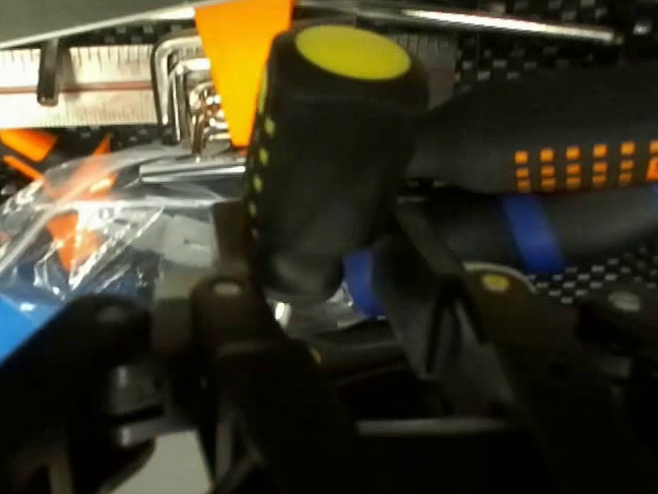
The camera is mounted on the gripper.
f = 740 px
depth offset the orange-marked handle at 603,133 relative to the screwdriver at 344,112 - 7.1 centimetres
less depth (point 286,358 vs the blue-banded handle at 532,235) - point 286,358
depth to point 64,116 - 23.5 centimetres
depth at point 42,44 - 22.1 centimetres
farthest of point 652,492 and point 312,88 - point 312,88
extra depth of point 631,267 over point 521,145 - 8.1 centimetres
